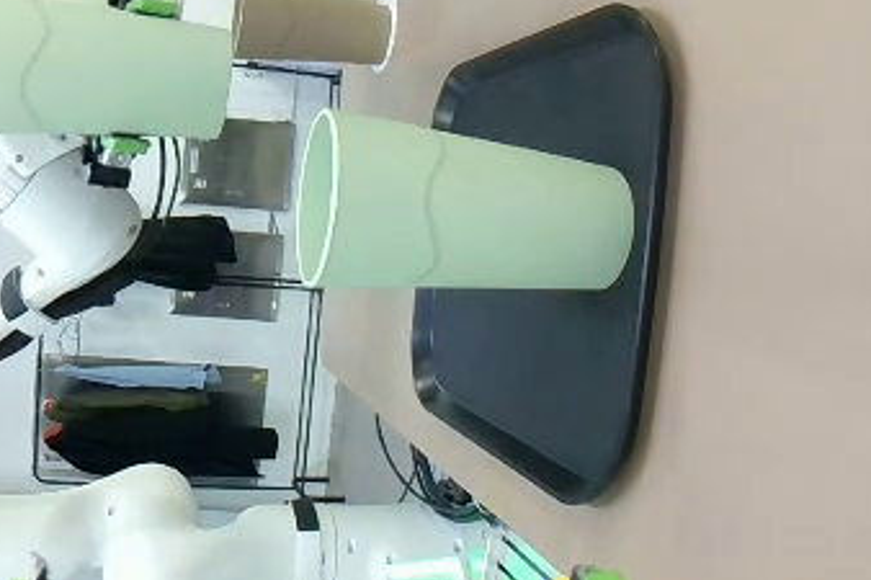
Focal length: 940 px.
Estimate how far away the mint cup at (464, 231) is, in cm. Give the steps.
Actual size ~ 7.2 cm
Endpoints: (464, 286), (465, 136)
Size in the image = sqrt((465 - 464)**2 + (286 - 136)**2) = 150 px
Depth = focal length * actual size / size in the image = 940 * 7.2 / 150 = 45.1 cm
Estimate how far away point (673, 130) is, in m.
0.418
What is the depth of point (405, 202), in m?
0.416
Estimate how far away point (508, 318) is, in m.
0.598
